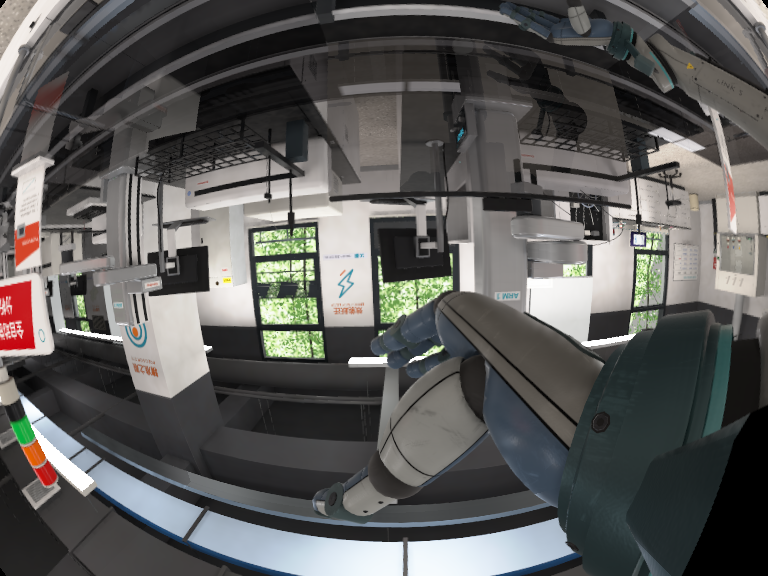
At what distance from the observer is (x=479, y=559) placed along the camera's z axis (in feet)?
3.662

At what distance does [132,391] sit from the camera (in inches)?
164.83

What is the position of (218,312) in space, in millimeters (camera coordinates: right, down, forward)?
(-3119, 462, 4768)

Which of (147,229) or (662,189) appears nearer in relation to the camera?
(147,229)

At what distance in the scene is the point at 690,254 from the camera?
13.271 ft

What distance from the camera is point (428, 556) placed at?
3.942 ft

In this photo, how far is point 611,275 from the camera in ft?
14.093

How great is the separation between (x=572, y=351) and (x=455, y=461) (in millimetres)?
49

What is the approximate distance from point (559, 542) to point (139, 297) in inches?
110.48

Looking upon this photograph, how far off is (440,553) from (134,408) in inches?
168.01

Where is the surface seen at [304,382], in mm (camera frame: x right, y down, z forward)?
(-1170, 1390, 3948)

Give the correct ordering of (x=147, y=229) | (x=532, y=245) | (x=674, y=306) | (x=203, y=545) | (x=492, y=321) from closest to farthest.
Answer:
(x=492, y=321), (x=532, y=245), (x=203, y=545), (x=147, y=229), (x=674, y=306)

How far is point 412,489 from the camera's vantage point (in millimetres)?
82

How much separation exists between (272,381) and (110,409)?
2762 millimetres

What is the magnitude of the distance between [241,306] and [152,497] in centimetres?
371.4

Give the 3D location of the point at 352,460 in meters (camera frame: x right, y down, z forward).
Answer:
(-0.304, 1.663, 2.406)

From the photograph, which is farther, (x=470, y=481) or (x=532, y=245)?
(x=470, y=481)

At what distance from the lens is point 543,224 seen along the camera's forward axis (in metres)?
0.537

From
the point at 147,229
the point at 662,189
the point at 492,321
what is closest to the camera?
the point at 492,321

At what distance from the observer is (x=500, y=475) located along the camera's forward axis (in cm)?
217.2

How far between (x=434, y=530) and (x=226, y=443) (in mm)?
2339

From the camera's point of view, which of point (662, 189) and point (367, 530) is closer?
point (367, 530)

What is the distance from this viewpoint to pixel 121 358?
4188 millimetres
